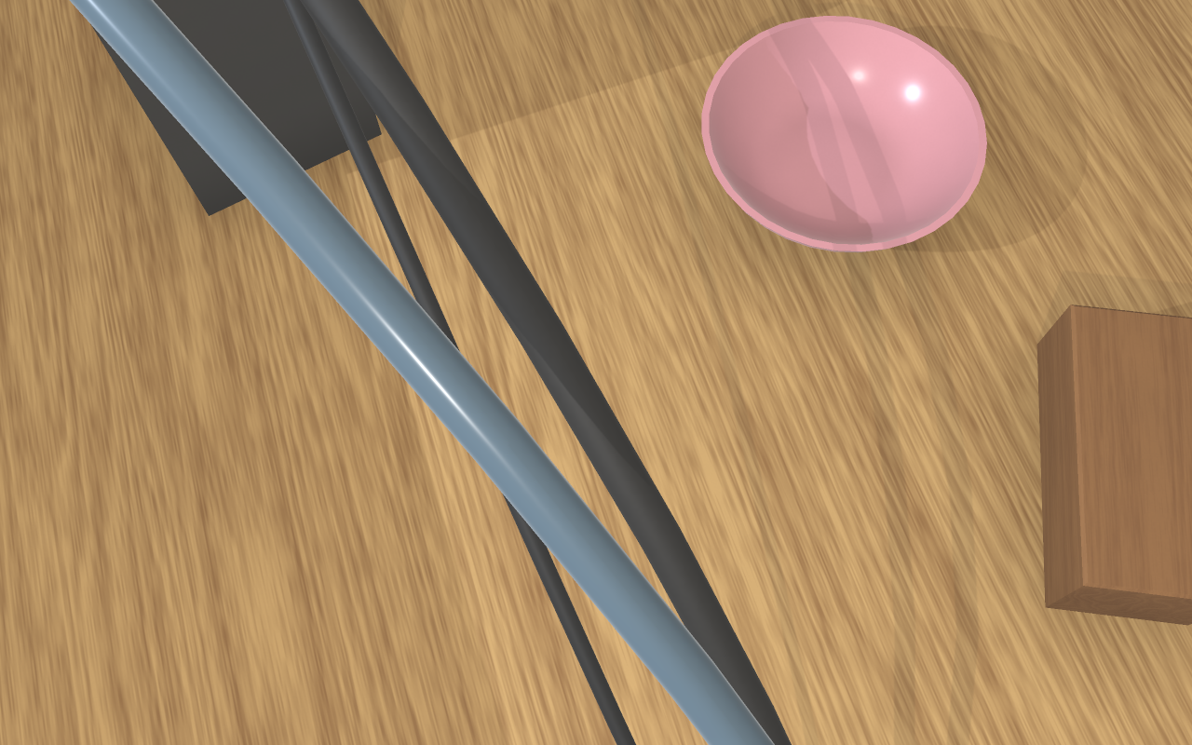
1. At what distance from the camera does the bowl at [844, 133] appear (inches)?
~18.7 inches
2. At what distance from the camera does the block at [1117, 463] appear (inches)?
~15.0 inches
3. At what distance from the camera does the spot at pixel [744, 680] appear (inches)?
~6.1 inches
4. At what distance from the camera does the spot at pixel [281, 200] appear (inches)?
~4.2 inches
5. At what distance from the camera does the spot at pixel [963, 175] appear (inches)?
~17.4 inches
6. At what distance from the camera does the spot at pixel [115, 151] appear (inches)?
~18.9 inches
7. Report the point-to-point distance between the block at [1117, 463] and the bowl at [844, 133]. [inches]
~7.0 inches
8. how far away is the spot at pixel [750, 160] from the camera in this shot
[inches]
~18.4 inches
